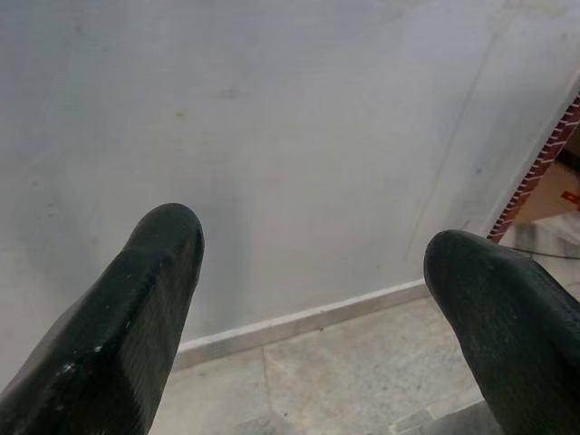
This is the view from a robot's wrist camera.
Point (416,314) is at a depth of 112.6 cm.
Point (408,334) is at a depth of 107.0 cm.
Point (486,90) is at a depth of 73.4 cm.
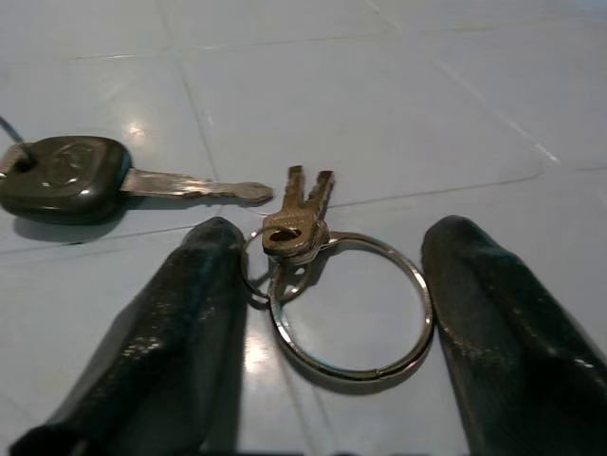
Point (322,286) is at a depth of 10.7 cm.
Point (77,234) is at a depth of 11.8 cm.
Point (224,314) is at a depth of 8.9 cm.
